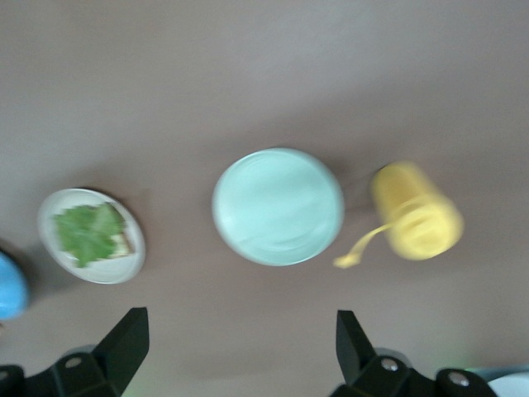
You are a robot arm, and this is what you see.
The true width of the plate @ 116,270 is 0.21 m.
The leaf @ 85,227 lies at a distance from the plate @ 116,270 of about 0.10 m.
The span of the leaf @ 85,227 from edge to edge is 0.11 m.
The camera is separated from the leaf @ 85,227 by 0.59 m.
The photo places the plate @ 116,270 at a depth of 0.62 m.
